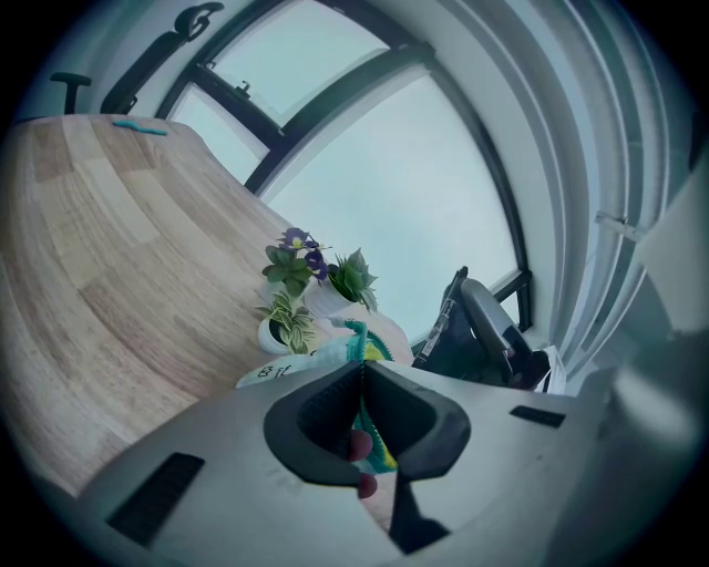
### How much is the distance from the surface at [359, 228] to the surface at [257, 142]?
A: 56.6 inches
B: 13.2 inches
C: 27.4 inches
C: 27.4 inches

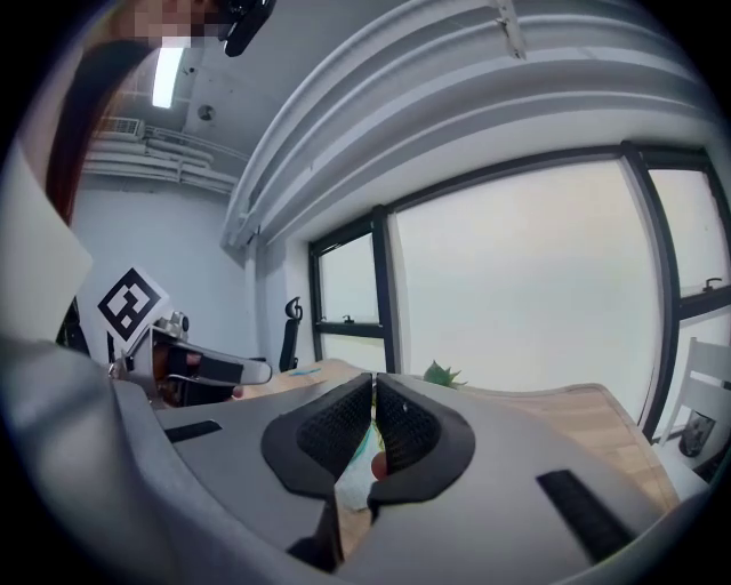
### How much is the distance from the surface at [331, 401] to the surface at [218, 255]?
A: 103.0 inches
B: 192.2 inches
A: 103.0 inches

